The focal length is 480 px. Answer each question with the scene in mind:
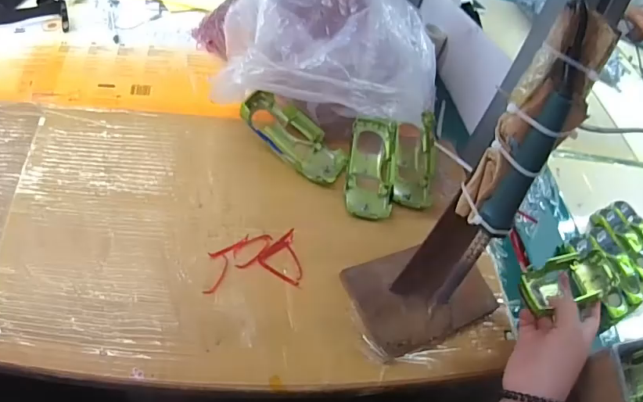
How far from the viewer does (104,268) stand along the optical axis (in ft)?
1.33

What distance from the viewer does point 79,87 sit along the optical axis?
53.1cm

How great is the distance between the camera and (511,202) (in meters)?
0.31

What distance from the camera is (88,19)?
2.038ft

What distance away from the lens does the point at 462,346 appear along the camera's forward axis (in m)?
0.45

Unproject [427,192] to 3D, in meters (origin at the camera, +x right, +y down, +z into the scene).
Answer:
(0.127, -0.009, 0.567)

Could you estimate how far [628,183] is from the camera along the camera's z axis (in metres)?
0.72

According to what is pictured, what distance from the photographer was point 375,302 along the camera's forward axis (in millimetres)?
453

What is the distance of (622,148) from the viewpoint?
2.570 feet

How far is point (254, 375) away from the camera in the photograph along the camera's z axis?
1.276 ft

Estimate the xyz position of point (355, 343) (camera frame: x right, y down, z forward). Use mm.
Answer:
(33, 128, 424)

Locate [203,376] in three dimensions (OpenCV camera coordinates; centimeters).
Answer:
(-9.5, 14.9, 37.8)

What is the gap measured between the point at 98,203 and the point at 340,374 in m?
0.29

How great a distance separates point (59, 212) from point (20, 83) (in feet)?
0.73
